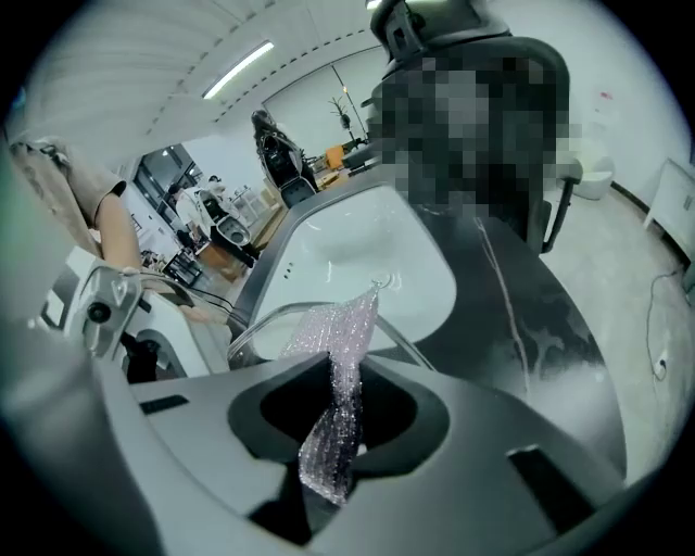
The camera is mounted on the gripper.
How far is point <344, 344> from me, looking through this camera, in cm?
9.8
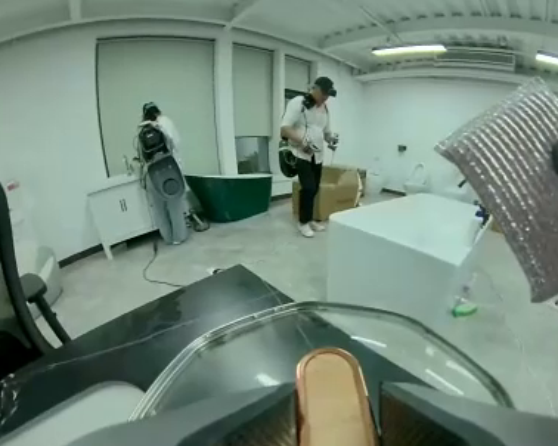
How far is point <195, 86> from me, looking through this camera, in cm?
307.9
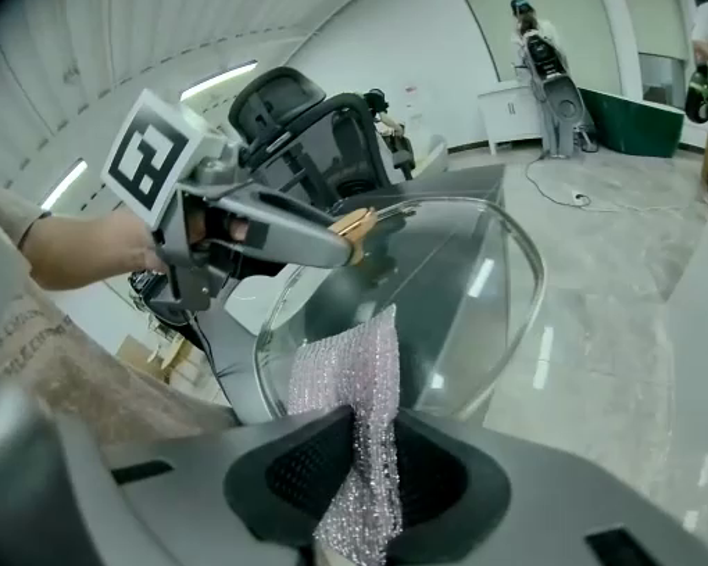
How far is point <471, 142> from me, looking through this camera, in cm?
241.9
